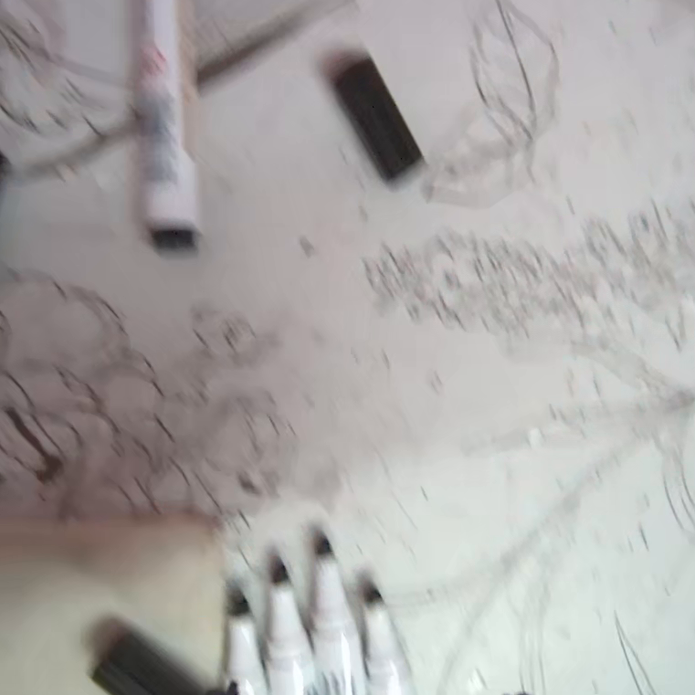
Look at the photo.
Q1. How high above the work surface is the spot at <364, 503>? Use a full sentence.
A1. Measured up from the work surface, the spot at <364, 503> is at 0.0 in.

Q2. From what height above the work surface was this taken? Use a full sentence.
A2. The lens's height over the work surface is 7.3 in.

